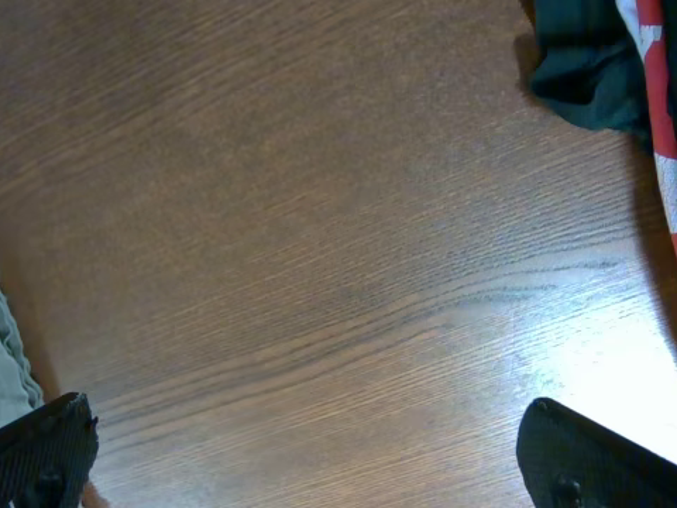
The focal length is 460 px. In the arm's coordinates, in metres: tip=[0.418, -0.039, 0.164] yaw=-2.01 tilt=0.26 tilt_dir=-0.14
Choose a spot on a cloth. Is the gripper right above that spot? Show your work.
Cloth: pixel (587, 79)
Going straight down, the gripper lands at: (331, 258)
Gap right in the image ≈ 0.126 m
Gap up in the image ≈ 0.097 m
Image right, in the arm's axes = (cos(yaw), sin(yaw)) = (cos(-2.01), sin(-2.01)) = (-0.425, -0.905)
Image up, in the arm's axes = (-sin(yaw), cos(yaw)) = (0.905, -0.425)
Move = gap right · image right + gap up · image up = 0.126 · (-0.425, -0.905) + 0.097 · (0.905, -0.425) = (0.034, -0.155) m
New position = tip + move = (0.418, -0.039) + (0.034, -0.155) = (0.452, -0.194) m
Distance to move = √(0.034² + (-0.155)²) = 0.159 m
Lined up (within 0.02 m)? 0.159 ≥ 0.02, so no
